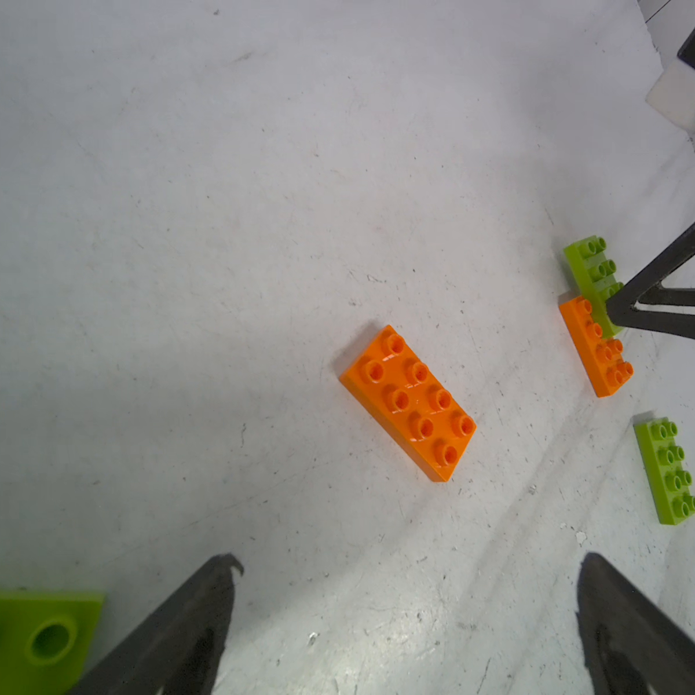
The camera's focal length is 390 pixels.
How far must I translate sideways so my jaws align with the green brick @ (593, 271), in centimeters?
right 13.8
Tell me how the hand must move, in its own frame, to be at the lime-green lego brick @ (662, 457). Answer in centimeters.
right 18.6, down 9.2 and forward 14.0
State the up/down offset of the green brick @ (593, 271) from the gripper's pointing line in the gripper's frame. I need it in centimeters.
up 1.3
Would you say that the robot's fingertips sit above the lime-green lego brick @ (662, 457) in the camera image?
No
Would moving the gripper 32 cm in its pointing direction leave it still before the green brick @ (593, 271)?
No
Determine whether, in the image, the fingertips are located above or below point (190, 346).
Below
